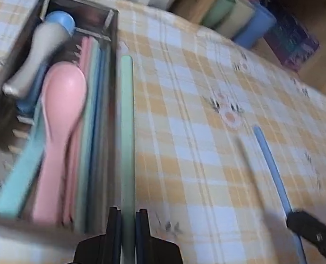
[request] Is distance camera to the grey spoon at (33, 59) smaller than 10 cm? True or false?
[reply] False
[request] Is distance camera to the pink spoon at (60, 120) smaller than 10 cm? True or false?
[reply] False
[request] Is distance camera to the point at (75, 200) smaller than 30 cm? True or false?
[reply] True
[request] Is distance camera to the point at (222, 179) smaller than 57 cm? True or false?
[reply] True
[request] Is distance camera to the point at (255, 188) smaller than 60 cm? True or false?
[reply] True
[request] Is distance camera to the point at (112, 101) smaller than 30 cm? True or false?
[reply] True
